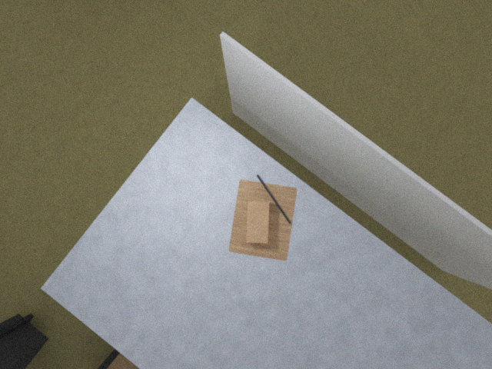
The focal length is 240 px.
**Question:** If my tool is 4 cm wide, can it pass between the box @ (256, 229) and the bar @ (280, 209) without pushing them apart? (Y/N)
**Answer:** N

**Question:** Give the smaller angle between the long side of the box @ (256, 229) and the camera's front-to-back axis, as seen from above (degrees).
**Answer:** 7 deg

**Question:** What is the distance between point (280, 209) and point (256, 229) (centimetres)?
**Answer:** 15 cm

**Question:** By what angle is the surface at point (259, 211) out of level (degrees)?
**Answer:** 0 deg

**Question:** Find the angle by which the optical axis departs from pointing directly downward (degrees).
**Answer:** 3 deg

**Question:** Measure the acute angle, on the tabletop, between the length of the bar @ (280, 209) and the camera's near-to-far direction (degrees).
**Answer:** 30 deg

